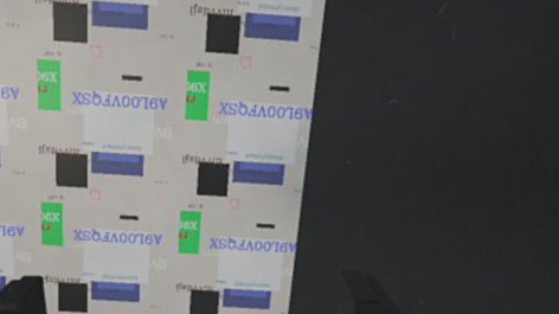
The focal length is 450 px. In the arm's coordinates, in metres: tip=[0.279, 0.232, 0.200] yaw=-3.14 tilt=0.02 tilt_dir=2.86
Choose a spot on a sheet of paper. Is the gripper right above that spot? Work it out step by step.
Sheet of paper: pixel (133, 148)
Going straight down, the gripper lands at: (204, 172)
Error right in the image: about -0.041 m
Error up in the image: about 0.015 m
Image right, in the arm's axes = (cos(yaw), sin(yaw)) = (cos(-3.14), sin(-3.14)) = (-1.000, -0.002)
Image up, in the arm's axes = (-sin(yaw), cos(yaw)) = (0.002, -1.000)
Move = error right * image right + error up * image up = -0.041 * (-1.000, -0.002) + 0.015 * (0.002, -1.000) = (0.041, -0.015) m
New position = tip + move = (0.279, 0.232) + (0.041, -0.015) = (0.320, 0.217) m
Length of the move = sqrt(0.041^2 + (-0.015)^2) = 0.044 m
Lined up (within 0.02 m)? 0.044 >= 0.02, so no
